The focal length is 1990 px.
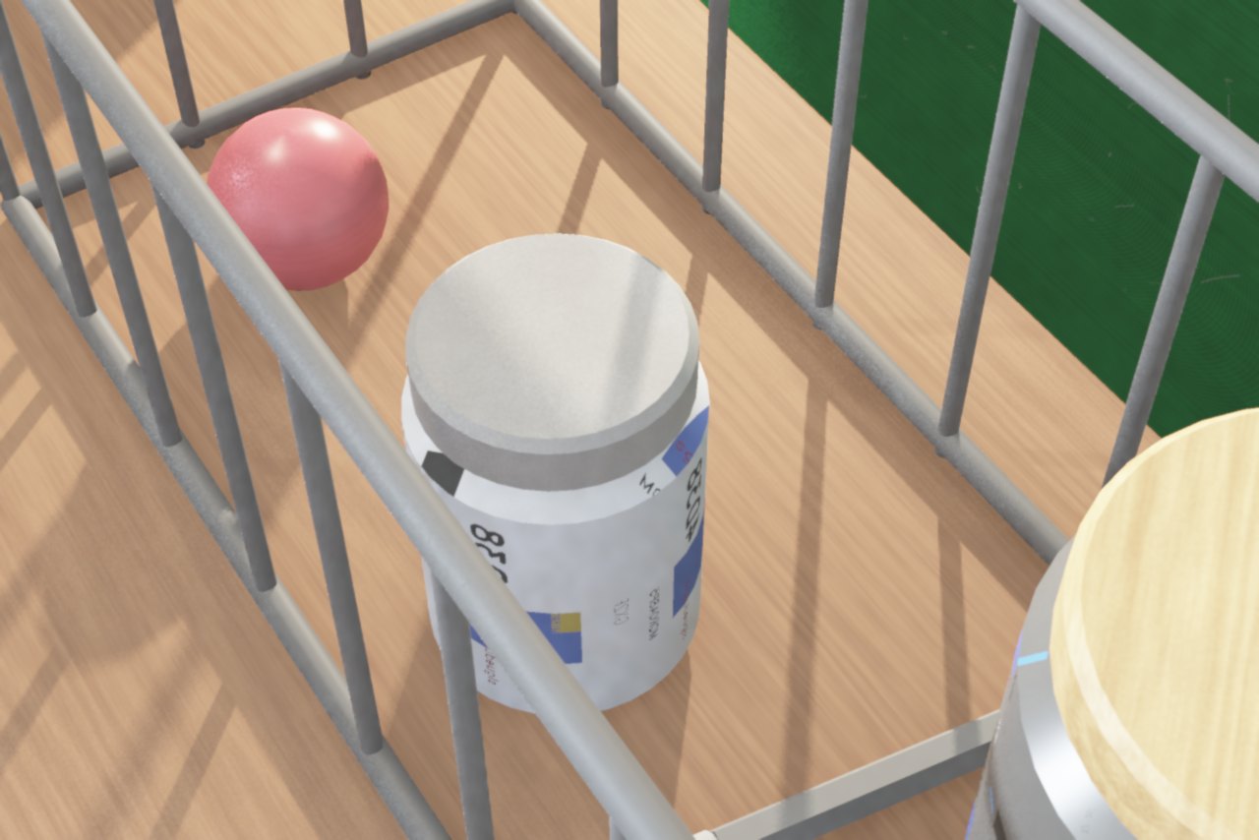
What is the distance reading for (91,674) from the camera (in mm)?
436

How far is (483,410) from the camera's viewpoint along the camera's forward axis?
1.184 feet

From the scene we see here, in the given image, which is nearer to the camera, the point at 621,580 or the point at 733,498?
the point at 621,580

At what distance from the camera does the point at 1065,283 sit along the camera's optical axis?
94.4cm

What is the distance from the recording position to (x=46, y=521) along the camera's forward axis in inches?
18.21

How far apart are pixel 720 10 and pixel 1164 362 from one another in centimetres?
14.7

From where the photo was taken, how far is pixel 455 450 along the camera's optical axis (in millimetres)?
366

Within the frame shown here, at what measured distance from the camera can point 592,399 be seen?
36.2cm

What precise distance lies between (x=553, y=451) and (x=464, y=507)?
0.026m

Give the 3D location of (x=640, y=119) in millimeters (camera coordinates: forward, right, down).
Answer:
(537, 3, -81)

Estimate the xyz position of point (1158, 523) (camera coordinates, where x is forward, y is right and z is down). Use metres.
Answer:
(0.275, 0.073, 0.014)

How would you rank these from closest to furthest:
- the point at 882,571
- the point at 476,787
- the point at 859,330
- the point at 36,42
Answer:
the point at 476,787, the point at 882,571, the point at 859,330, the point at 36,42

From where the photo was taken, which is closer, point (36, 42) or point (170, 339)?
point (170, 339)

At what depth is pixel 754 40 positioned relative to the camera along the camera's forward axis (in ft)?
3.604

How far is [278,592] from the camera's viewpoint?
17.31 inches

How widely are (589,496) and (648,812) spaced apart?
11.8cm

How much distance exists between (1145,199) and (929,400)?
428mm
